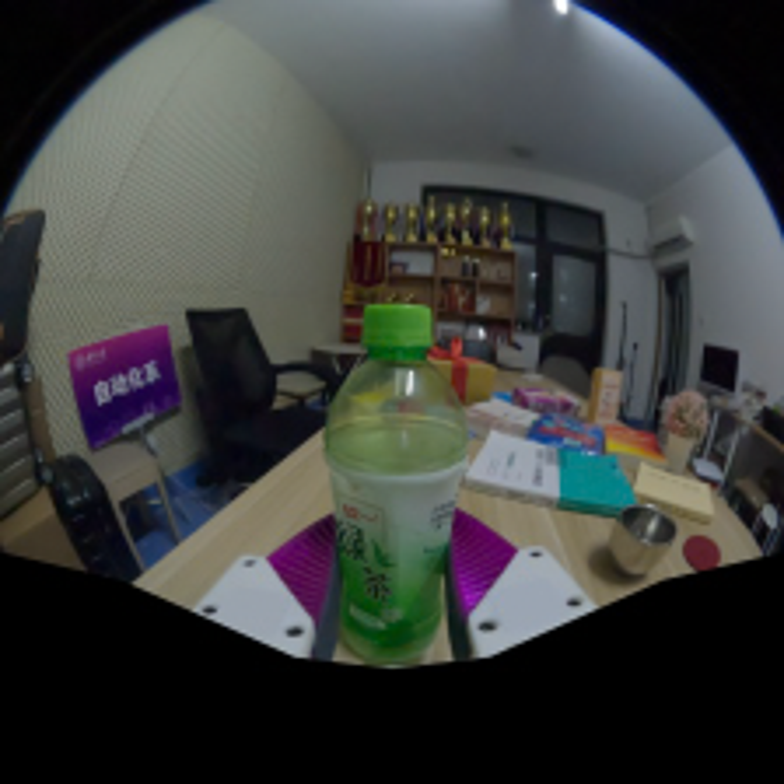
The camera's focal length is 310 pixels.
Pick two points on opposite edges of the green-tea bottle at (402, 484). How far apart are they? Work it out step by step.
Real span ≈ 4.3 cm
Endpoints: (334, 484), (460, 484)
Apparent span = 460 − 334 = 126 px
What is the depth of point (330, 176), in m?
2.279
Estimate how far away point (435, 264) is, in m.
2.953
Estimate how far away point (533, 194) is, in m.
2.698
